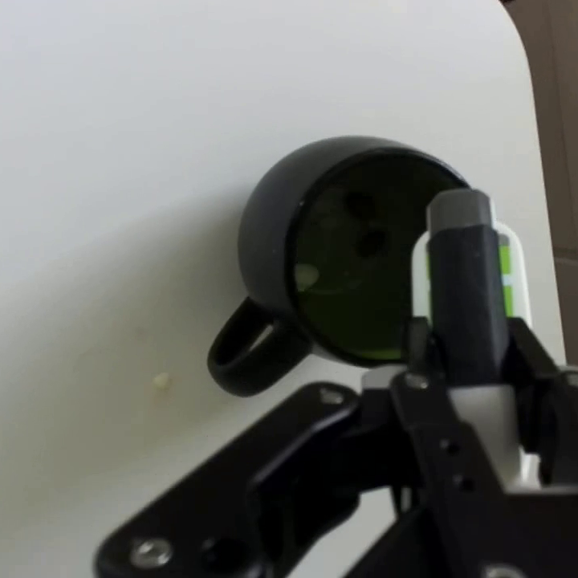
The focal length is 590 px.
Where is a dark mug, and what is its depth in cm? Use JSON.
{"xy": [333, 225], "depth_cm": 31.3}
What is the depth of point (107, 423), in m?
0.31
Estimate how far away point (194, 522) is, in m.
0.09
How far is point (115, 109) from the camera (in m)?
0.29
